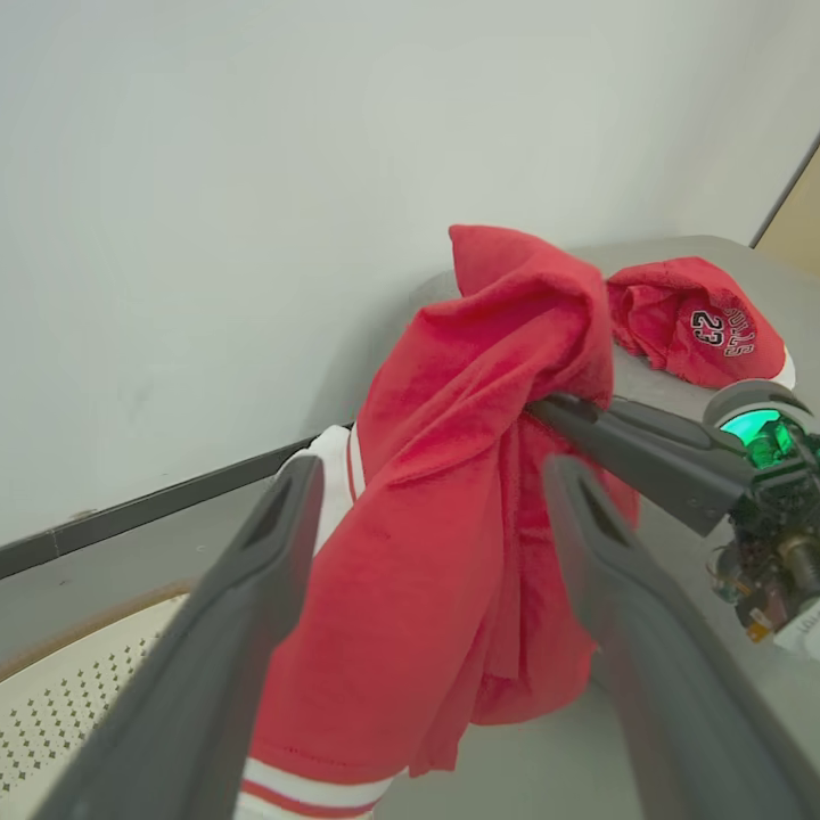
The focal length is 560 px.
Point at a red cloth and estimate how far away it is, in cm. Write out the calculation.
Pixel: (690, 322)
Edge pixels: (684, 257), (707, 386)
Span in the image = √((707 − 684)² + (386 − 257)²) = 131 px
Actual span ≈ 12.8 cm
Distance from the camera = focal length × actual span ÷ span in the image = 560 × 12.8 ÷ 131 = 54.7 cm
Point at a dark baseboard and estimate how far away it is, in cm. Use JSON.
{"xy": [52, 544], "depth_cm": 56.7}
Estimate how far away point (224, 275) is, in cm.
52.0
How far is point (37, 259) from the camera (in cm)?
39.7
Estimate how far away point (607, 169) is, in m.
0.893
